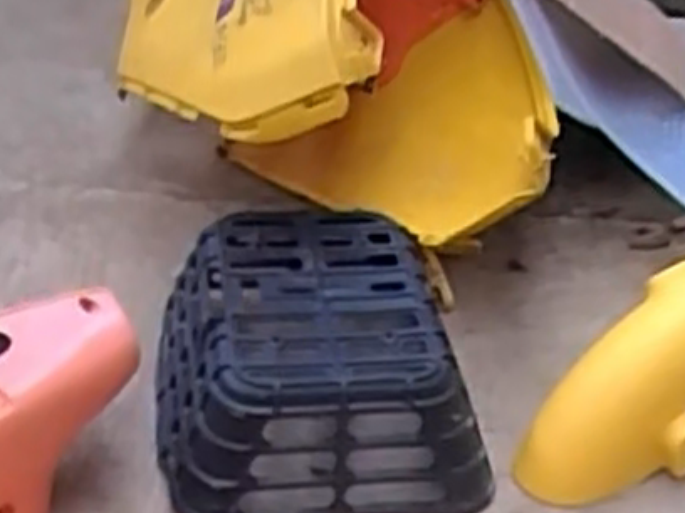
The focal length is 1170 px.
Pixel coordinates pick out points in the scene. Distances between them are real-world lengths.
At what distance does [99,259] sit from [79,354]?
405 millimetres

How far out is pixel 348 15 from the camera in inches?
39.60

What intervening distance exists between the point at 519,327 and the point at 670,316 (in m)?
0.262

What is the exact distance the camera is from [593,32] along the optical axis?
119.2 cm

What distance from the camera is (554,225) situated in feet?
4.279

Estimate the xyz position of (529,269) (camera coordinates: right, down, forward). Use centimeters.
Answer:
(19.6, 1.3, 123.2)

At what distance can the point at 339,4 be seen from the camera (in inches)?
39.86

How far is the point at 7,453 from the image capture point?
0.874m

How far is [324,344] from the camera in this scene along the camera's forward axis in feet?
3.175

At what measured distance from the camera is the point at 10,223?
134.5 cm

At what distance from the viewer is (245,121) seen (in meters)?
1.029

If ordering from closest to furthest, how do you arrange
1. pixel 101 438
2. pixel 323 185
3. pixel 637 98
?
pixel 101 438
pixel 637 98
pixel 323 185

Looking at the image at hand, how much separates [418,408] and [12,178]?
790 millimetres

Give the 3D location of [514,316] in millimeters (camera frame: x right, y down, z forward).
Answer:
(176, 61, 1204)

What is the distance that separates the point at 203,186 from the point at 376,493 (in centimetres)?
62.5

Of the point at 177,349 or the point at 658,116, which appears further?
the point at 658,116

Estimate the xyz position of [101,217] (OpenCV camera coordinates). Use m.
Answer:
(-0.283, -0.046, 1.375)

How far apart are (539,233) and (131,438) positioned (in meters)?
0.508

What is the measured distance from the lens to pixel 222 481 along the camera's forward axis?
0.920 metres

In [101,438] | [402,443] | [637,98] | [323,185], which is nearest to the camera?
[402,443]

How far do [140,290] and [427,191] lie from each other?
33.3 cm

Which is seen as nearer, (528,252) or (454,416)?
(454,416)

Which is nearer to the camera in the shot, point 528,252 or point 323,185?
point 528,252
